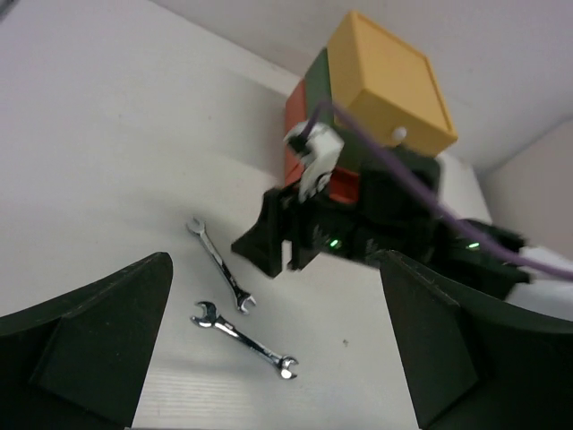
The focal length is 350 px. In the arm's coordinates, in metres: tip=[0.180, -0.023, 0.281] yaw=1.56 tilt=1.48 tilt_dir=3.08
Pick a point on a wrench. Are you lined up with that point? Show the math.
Wrench: at (195, 226)
Where the gripper would land if it went straight down: (144, 369)
Error right in the picture ≈ 0.028 m
Error up in the picture ≈ 0.185 m
Picture right, in the arm's axes = (cos(yaw), sin(yaw)) = (cos(1.56), sin(1.56)) = (0.011, 1.000)
Picture up, in the arm's axes = (-sin(yaw), cos(yaw)) = (-1.000, 0.011)
Move = error right * picture right + error up * picture up = 0.028 * (0.011, 1.000) + 0.185 * (-1.000, 0.011) = (-0.185, 0.030) m
New position = tip + move = (0.180, -0.023) + (-0.185, 0.030) = (-0.005, 0.007) m
Length of the move = sqrt((-0.185)^2 + 0.030^2) = 0.187 m
Lined up (within 0.02 m)? 0.187 >= 0.02, so no
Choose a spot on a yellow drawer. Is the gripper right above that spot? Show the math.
Yellow drawer: at (382, 80)
Where the gripper would land if it went straight down: (144, 369)
Error right in the picture ≈ 0.204 m
Error up in the picture ≈ 0.363 m
Picture right, in the arm's axes = (cos(yaw), sin(yaw)) = (cos(1.56), sin(1.56)) = (0.011, 1.000)
Picture up, in the arm's axes = (-sin(yaw), cos(yaw)) = (-1.000, 0.011)
Move = error right * picture right + error up * picture up = 0.204 * (0.011, 1.000) + 0.363 * (-1.000, 0.011) = (-0.361, 0.208) m
New position = tip + move = (0.180, -0.023) + (-0.361, 0.208) = (-0.181, 0.185) m
Length of the move = sqrt((-0.361)^2 + 0.208^2) = 0.417 m
Lined up (within 0.02 m)? 0.417 >= 0.02, so no
